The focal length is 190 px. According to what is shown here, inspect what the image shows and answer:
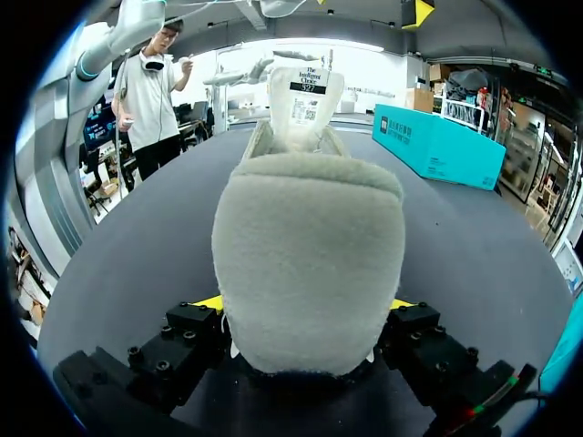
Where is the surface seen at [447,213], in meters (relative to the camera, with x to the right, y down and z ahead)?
(0.226, -0.017, 0.240)

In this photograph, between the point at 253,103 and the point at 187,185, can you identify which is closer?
the point at 187,185

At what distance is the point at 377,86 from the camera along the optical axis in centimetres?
314.3

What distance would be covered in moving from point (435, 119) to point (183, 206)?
1.550ft

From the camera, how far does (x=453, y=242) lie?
0.614 feet

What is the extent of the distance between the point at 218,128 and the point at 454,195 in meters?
2.202

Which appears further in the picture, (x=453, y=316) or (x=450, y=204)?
(x=450, y=204)

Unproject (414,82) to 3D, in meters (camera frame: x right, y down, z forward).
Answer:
(2.682, -3.472, 3.129)

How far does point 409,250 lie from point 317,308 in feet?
0.556

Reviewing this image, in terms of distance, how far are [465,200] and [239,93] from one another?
14.784 ft

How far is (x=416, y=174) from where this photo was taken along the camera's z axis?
1.180ft

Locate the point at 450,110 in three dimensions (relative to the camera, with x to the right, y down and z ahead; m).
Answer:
(2.740, -2.133, 2.313)

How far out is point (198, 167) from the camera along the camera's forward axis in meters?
0.388

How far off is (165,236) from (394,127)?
566 mm

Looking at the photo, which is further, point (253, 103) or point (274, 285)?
point (253, 103)

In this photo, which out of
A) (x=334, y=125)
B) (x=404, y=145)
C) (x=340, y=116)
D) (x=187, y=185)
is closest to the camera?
(x=187, y=185)

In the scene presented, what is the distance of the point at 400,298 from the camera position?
0.137 meters

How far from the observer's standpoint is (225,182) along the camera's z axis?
1.014 ft

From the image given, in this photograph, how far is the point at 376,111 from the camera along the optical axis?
55.1 centimetres

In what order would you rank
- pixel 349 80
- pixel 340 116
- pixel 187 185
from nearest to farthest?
pixel 187 185
pixel 340 116
pixel 349 80

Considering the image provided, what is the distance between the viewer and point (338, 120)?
1086mm

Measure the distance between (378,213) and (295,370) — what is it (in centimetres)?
6.0

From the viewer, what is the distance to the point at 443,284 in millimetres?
142
